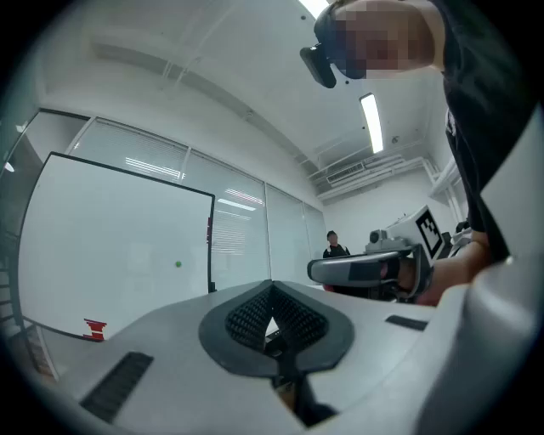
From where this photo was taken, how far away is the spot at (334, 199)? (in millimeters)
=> 3486
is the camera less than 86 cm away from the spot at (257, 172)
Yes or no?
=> no
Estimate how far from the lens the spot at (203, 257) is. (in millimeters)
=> 698
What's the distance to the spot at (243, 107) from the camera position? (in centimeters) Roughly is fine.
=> 175
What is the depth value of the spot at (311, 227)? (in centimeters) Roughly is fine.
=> 269
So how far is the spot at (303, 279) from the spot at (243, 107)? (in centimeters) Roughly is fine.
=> 308
